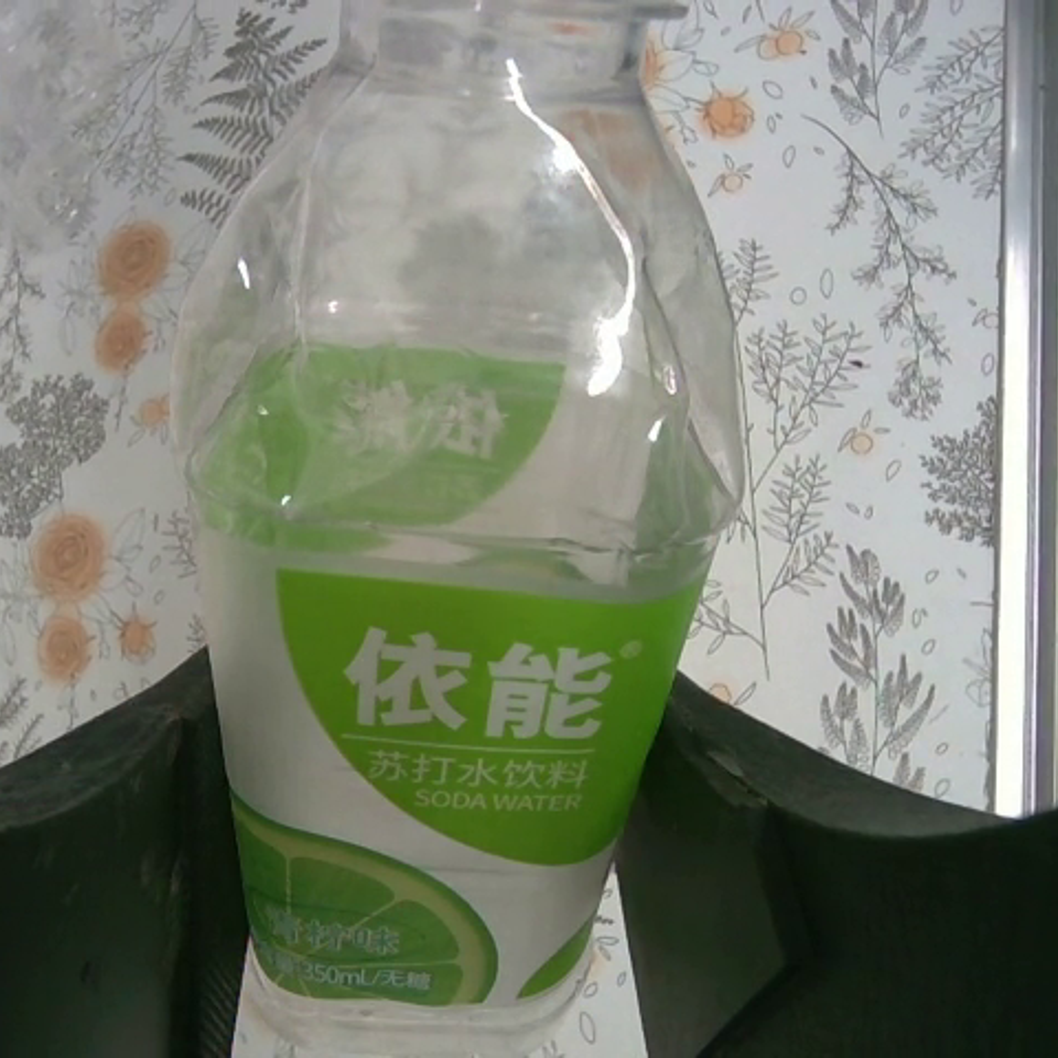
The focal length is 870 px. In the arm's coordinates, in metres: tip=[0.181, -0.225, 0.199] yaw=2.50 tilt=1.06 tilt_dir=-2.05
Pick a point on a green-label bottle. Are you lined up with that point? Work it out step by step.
Green-label bottle: pixel (457, 552)
Going straight down, the gripper lands at: (433, 639)
Error right in the image ≈ 0.022 m
Error up in the image ≈ 0.005 m
Image right, in the arm's axes = (cos(yaw), sin(yaw)) = (cos(2.50), sin(2.50)) = (-0.801, 0.598)
Image up, in the arm's axes = (-sin(yaw), cos(yaw)) = (-0.598, -0.801)
Move = error right × image right + error up × image up = 0.022 × (-0.801, 0.598) + 0.005 × (-0.598, -0.801) = (-0.021, 0.009) m
Goal = tip + move = (0.181, -0.225) + (-0.021, 0.009) = (0.160, -0.216) m
Length of the move = √((-0.021)² + 0.009²) = 0.023 m
Lined up (within 0.02 m)? 0.023 ≥ 0.02, so no
